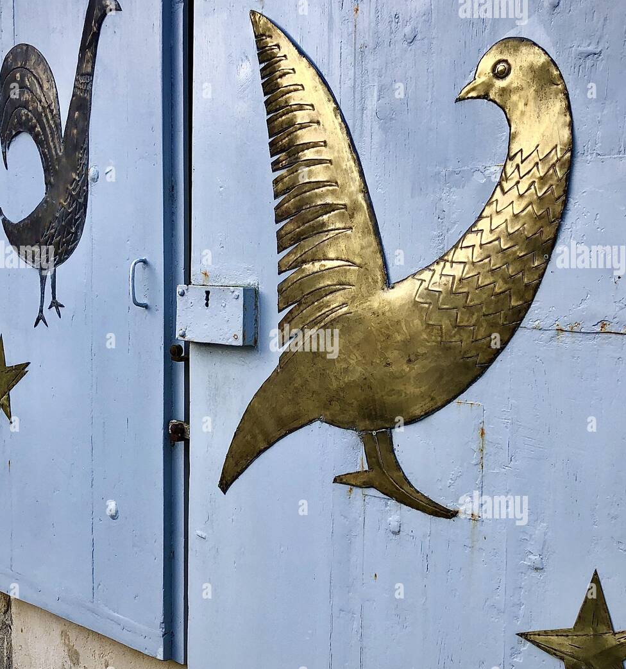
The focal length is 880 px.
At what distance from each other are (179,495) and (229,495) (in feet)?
0.84

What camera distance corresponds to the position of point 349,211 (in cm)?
171

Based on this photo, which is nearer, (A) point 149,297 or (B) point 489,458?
(B) point 489,458

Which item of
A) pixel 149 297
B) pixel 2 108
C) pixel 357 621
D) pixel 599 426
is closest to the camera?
pixel 599 426

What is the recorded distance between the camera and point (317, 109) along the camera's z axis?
1.74 m

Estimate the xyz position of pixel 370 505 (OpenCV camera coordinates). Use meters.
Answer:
(0.11, 0.33, 1.70)

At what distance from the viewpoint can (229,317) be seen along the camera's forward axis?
187 centimetres

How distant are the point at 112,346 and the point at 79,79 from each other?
2.26 ft

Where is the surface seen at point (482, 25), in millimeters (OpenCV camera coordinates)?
(290, -529, 1528)

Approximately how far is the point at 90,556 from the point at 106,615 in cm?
16

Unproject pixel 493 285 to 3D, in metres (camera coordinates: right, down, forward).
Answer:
(0.31, -0.08, 1.52)

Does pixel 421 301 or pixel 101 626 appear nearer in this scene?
pixel 421 301

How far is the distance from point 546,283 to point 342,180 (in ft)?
1.53

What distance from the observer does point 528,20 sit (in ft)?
4.85

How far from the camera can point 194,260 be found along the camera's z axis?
2.00 m

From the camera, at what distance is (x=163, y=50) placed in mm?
2067

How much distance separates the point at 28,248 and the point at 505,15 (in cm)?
151

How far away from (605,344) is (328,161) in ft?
2.13

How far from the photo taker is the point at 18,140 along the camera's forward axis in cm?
249

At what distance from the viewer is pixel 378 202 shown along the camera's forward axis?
1.67 m

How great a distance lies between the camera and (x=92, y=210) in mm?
2264

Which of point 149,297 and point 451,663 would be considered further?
point 149,297

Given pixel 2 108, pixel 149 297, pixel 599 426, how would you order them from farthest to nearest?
pixel 2 108 > pixel 149 297 > pixel 599 426
